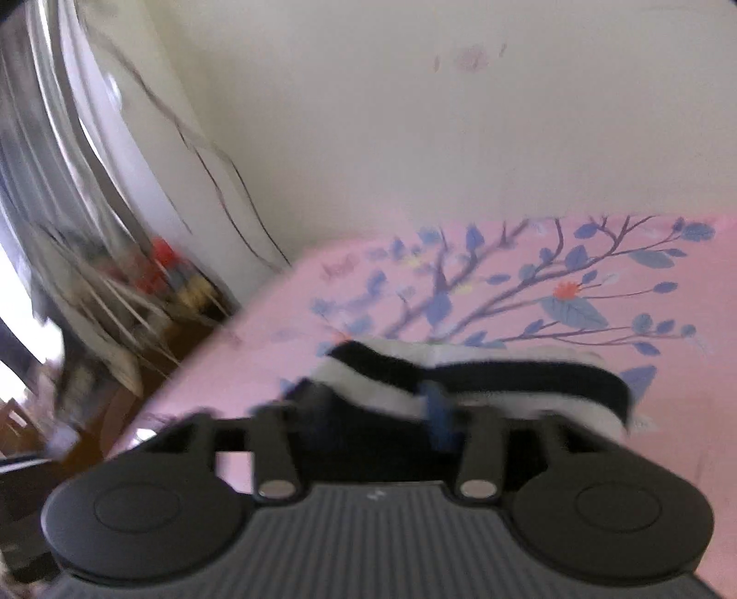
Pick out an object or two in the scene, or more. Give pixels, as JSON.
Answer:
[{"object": "striped band", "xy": [484, 382]}]

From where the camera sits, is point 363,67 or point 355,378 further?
point 363,67

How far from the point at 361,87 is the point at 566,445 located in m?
0.435

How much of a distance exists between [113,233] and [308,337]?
89.1 centimetres

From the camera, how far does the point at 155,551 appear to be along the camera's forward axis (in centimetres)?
3.3

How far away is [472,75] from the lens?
28.8cm

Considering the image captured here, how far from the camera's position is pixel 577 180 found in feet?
0.993

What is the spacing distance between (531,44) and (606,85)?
8.0 centimetres

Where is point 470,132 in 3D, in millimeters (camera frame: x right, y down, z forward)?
(104, -196, 339)

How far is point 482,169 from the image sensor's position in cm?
36.4

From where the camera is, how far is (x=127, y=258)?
758mm

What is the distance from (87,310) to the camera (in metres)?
0.513

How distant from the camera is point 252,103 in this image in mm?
476

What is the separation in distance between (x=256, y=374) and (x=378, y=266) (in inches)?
8.77

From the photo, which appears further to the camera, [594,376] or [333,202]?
[333,202]

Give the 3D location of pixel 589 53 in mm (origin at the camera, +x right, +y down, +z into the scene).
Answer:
(193, -232, 200)

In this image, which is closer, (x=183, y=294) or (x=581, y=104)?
(x=581, y=104)

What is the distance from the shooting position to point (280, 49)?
0.375m
